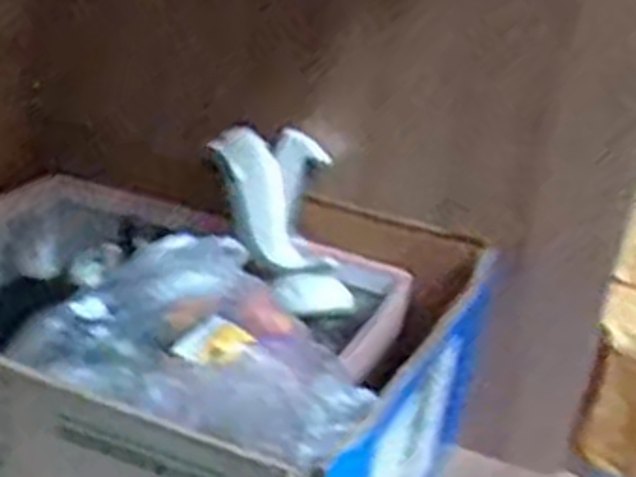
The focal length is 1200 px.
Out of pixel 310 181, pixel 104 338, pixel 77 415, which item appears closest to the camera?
pixel 77 415

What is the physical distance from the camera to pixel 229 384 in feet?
1.978

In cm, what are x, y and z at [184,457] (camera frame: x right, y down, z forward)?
(-6.3, 10.4, 56.4)

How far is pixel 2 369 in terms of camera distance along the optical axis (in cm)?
58.9

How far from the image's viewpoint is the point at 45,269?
848 millimetres

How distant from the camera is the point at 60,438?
0.588 meters

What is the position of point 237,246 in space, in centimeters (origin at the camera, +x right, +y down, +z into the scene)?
(-5.3, 0.6, 79.0)

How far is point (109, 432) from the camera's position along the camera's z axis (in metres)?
0.575

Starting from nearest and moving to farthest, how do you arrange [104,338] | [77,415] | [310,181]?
[77,415]
[104,338]
[310,181]

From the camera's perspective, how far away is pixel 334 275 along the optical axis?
0.812 metres

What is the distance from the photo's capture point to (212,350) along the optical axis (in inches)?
25.88

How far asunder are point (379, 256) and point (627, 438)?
4.047 ft

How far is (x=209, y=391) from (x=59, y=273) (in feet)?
0.925

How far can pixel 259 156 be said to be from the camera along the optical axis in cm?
80.9

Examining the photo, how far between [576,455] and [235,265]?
1.350m

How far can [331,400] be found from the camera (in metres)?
0.595

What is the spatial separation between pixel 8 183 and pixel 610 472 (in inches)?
52.03

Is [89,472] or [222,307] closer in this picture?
[89,472]

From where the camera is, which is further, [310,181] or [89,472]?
[310,181]

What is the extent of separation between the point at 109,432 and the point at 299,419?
9.3 cm

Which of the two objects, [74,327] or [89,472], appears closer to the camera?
[89,472]

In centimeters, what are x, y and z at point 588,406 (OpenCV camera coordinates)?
(41.7, 26.3, 191.2)

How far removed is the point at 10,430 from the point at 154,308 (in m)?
0.123
